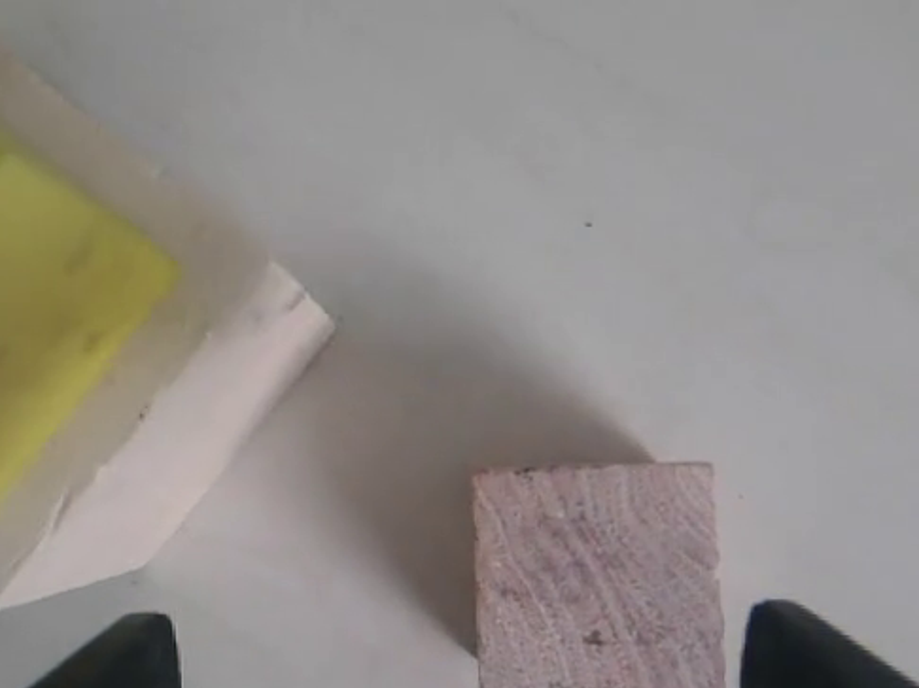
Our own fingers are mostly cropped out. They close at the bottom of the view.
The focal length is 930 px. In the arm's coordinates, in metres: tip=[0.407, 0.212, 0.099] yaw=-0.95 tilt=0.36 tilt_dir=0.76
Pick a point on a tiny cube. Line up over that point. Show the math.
Tiny cube: pixel (598, 609)
Spot straight below the gripper: (468, 582)
Offset right in the image ≈ 0.027 m
Offset up in the image ≈ -0.004 m
Image right, in the arm's axes = (cos(yaw), sin(yaw)) = (cos(-0.95), sin(-0.95)) = (0.582, -0.813)
Image up, in the arm's axes = (-sin(yaw), cos(yaw)) = (0.813, 0.582)
Move = offset right · image right + offset up · image up = 0.027 · (0.582, -0.813) + (-0.004) · (0.813, 0.582) = (0.012, -0.024) m
New position = tip + move = (0.407, 0.212) + (0.012, -0.024) = (0.419, 0.188) m
Length of the move = √(0.012² + (-0.024)²) = 0.027 m
Lined up to begin with (within 0.02 m)? 0.027 ≥ 0.02, so no
